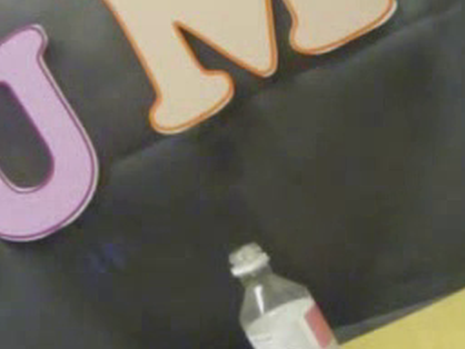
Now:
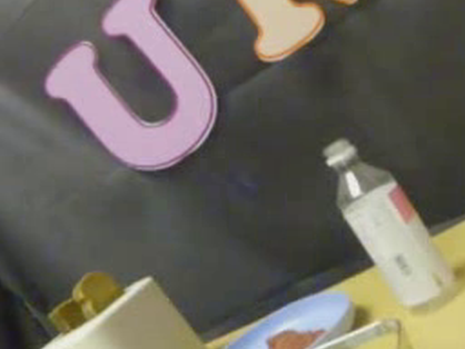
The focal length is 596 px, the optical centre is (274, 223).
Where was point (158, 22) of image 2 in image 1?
[44, 72]
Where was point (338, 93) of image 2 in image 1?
[236, 176]
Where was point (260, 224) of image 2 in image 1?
[134, 313]
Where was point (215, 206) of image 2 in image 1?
[84, 288]
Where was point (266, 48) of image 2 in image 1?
[162, 117]
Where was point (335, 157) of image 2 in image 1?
[242, 266]
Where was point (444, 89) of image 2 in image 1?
[353, 180]
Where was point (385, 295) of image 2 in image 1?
out of view
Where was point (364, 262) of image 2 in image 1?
out of view
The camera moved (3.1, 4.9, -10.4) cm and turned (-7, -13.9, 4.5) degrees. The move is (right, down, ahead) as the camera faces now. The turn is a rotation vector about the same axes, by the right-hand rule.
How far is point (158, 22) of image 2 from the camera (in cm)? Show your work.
In image 1: (44, 72)
Lens distortion: too large to triangulate
Estimated depth ≈ 93.4 cm
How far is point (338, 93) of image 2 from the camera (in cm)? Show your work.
In image 1: (236, 176)
Lens distortion: too large to triangulate
Estimated depth ≈ 87.3 cm
